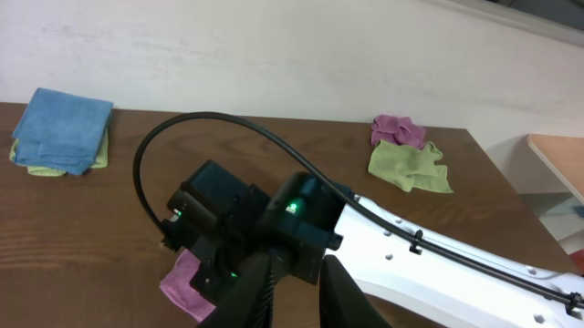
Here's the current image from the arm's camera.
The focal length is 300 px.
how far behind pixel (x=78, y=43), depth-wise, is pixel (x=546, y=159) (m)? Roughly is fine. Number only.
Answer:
0.51
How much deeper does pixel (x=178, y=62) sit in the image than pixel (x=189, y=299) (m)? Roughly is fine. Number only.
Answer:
0.19
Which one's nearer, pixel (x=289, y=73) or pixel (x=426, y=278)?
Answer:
pixel (x=426, y=278)
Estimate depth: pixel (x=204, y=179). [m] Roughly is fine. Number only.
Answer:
0.27
